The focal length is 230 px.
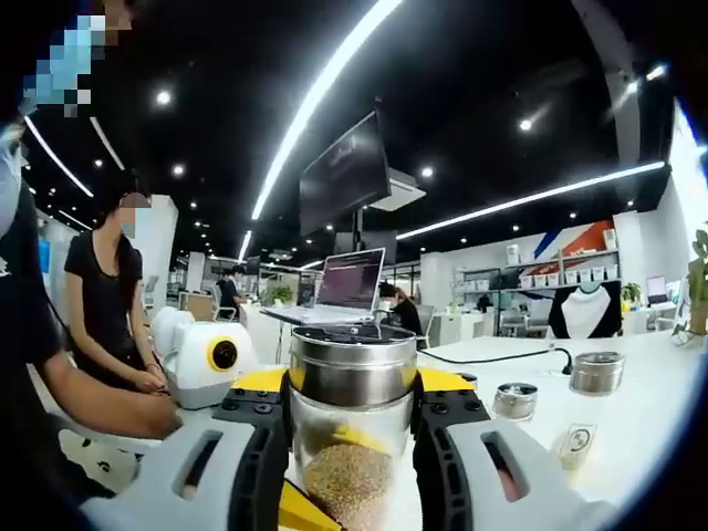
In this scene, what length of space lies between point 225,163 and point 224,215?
6.840 ft

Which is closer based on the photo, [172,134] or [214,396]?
[214,396]

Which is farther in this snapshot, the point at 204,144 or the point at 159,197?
the point at 159,197

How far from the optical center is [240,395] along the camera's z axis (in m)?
0.07

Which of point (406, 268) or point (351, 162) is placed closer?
point (351, 162)

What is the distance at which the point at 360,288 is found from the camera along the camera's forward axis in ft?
2.68

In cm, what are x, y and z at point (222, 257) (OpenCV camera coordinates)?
(-373.8, -23.6, 604.2)

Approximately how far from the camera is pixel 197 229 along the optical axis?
17.558 ft

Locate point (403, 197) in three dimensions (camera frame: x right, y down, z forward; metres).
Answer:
(0.772, -1.023, 3.361)

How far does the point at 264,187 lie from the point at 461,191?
10.832 feet

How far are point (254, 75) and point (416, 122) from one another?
6.319 feet

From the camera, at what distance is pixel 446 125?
2.31 meters

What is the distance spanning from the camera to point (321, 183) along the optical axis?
97.5 cm

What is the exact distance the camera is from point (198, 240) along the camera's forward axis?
5.55 meters

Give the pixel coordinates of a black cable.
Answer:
(462,362)

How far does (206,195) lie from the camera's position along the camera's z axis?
156.95 inches

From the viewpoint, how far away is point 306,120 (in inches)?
73.54

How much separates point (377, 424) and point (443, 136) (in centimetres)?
320.9
